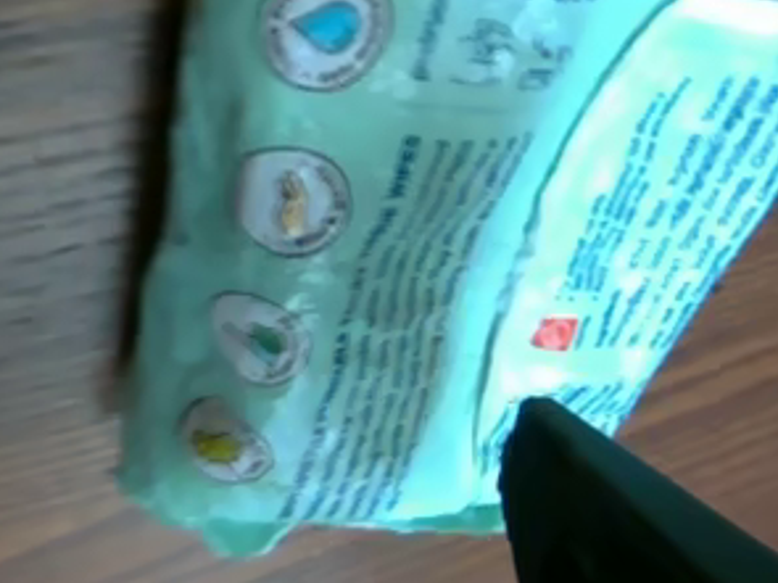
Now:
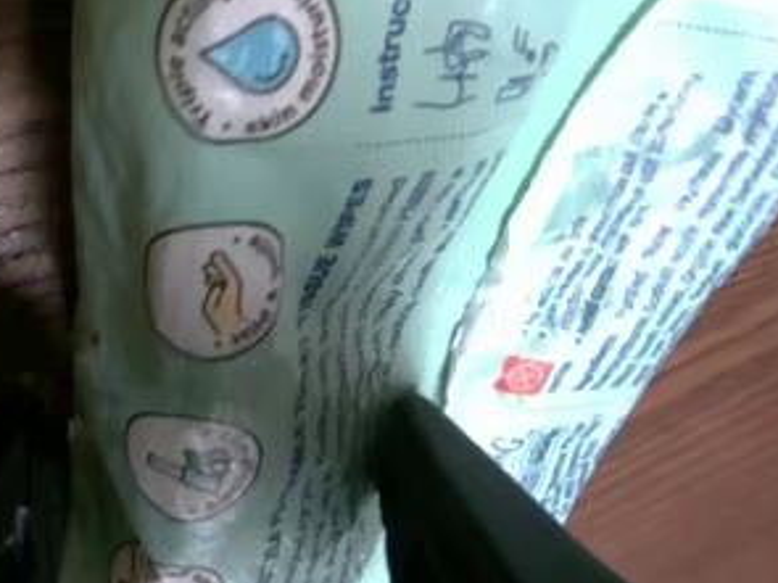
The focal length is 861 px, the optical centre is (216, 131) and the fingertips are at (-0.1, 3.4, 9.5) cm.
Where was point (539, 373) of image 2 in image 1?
[566, 329]
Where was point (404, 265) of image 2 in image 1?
[452, 226]
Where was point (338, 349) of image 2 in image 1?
[392, 289]
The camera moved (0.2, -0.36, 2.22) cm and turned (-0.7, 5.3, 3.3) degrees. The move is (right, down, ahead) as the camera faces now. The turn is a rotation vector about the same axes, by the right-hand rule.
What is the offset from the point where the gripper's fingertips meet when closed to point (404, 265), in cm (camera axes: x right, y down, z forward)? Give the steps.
Match in image 1: (452, 226)
Lens distortion: small
Corrected for the turn = (452, 226) rotated by (0.7, -5.3, -3.3) degrees = (373, 202)
Parallax in y = 202 - 265 = -63 px
Pixels from centre = 202 - 131 = 71 px
Depth = (focal length * move down - pixels from centre * move ahead) / parallax = (861 * (-0.36) - 71 * 2.22) / (-63) = (-309.96 - 157.62) / (-63) = -467.58 / (-63) = 7.4 cm
Right of the camera = (x - centre x) * depth / focal length = (404 - 216) * 7.4 / 861 = 1.6 cm
Down from the camera = (y - centre y) * depth / focal length = (265 - 131) * 7.4 / 861 = 1.2 cm
Offset = (right, down, depth) - fingertips = (1.6, 1.2, 7.4) - (-0.1, 3.4, 9.5) = (1.7, -2.2, -2.1) cm
Would closing now pinch that exact spot? no
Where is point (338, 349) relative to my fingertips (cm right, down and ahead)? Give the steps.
Match in image 1: (392, 289)
Lens distortion: small
Corrected for the turn = (392, 289) rotated by (0.7, -5.3, -3.3) degrees = (318, 268)
Parallax in y = 268 - 349 = -81 px
Pixels from centre = 268 - 131 = 137 px
Depth = (focal length * move down - pixels from centre * move ahead) / parallax = (861 * (-0.36) - 137 * 2.22) / (-81) = (-309.96 - 304.14) / (-81) = -614.1 / (-81) = 7.6 cm
Right of the camera = (x - centre x) * depth / focal length = (338 - 216) * 7.6 / 861 = 1.1 cm
Down from the camera = (y - centre y) * depth / focal length = (349 - 131) * 7.6 / 861 = 1.9 cm
Offset = (right, down, depth) - fingertips = (1.1, 1.9, 7.6) - (-0.1, 3.4, 9.5) = (1.2, -1.5, -1.9) cm
Would closing now pinch that exact spot? no
